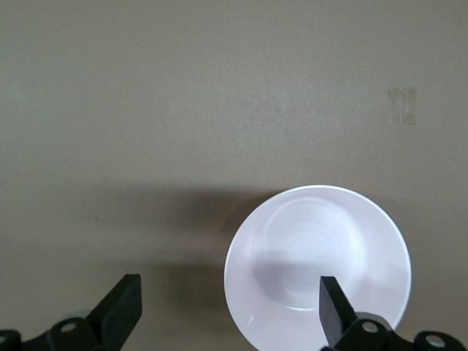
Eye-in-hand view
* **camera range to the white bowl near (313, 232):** 234 mm.
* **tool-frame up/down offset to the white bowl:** Up: 6 mm.
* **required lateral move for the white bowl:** Right.
